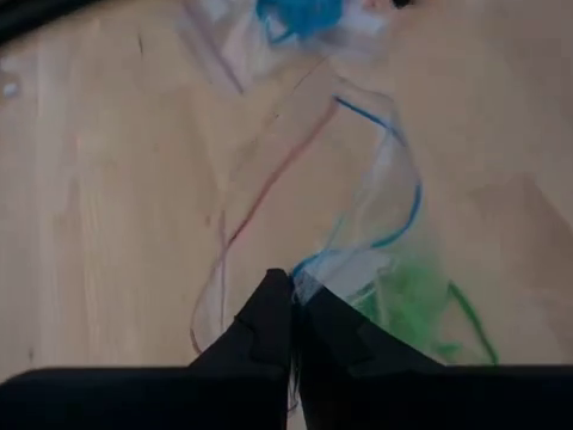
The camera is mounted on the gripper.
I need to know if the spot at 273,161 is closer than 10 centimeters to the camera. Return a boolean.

false

